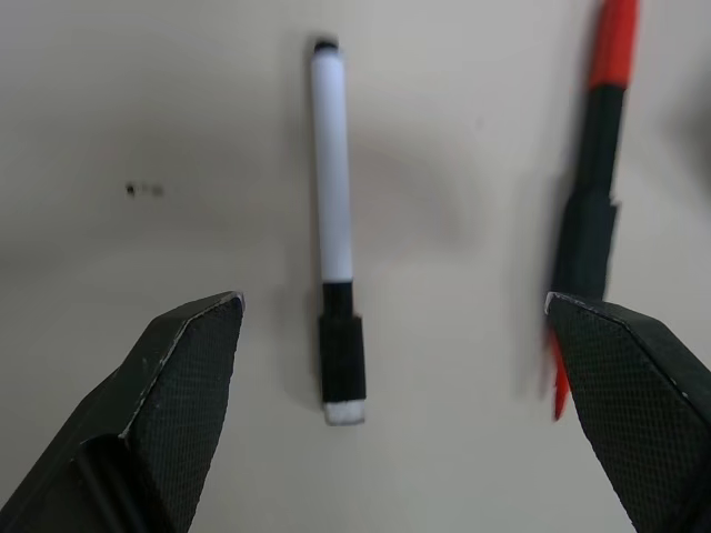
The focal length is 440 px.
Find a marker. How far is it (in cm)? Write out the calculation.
Position in the image: (341, 354)
Edges: (324, 39), (345, 425)
Span in pixels = sqrt((345 - 324)**2 + (425 - 39)**2) = 387 px
Actual span ~ 11.4 cm
Depth = focal length * actual span / span in pixels = 440 * 11.4 / 387 = 13.0 cm
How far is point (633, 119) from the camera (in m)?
0.149
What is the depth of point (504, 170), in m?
0.141
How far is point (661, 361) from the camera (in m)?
0.066
